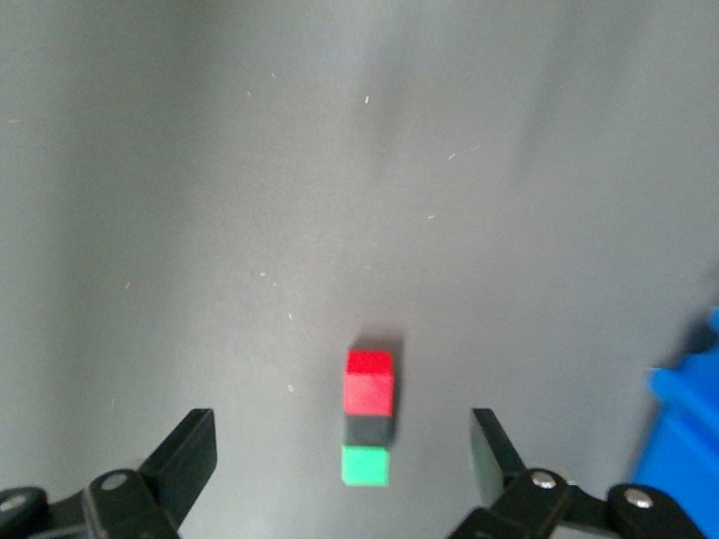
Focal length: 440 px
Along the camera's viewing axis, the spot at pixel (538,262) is 333 mm out.
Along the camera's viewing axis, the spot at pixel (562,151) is 308 mm out.
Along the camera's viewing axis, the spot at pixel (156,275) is 337 mm out.
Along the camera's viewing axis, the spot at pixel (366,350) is 355 mm out.
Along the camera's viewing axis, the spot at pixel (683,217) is 322 mm out.
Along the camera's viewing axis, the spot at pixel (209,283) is 339 mm out.
